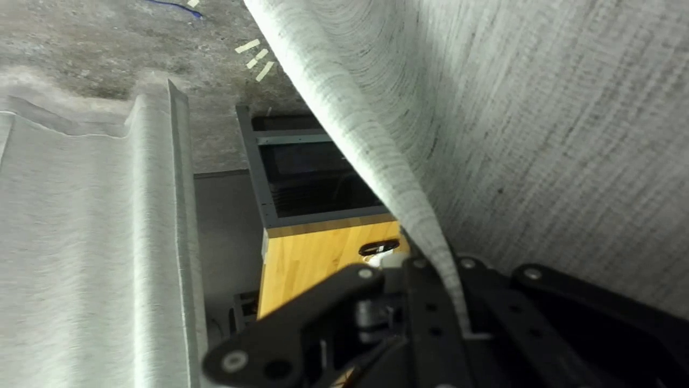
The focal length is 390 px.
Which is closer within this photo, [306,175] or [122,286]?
[122,286]

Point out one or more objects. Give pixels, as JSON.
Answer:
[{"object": "curtain", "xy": [538, 118]}]

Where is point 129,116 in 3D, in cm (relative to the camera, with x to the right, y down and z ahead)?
(-94.6, -34.4, 173.1)

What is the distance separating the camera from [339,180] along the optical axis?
192.2 cm

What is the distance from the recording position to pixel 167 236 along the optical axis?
1265 mm

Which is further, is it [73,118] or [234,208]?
[234,208]

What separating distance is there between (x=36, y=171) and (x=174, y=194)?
49.3cm

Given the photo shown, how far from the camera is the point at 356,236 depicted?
63.19 inches

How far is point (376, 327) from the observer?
12.4 cm

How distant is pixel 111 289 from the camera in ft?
3.915

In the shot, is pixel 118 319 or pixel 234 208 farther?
pixel 234 208

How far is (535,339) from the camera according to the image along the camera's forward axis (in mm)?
87

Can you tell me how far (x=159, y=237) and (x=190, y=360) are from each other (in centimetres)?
42.4

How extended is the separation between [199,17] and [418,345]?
1.783 metres

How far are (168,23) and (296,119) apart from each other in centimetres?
73.4

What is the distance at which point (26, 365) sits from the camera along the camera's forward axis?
1018 mm

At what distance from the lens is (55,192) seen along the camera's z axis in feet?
4.486

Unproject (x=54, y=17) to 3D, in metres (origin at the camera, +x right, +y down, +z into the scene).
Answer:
(-1.059, -0.643, 1.434)
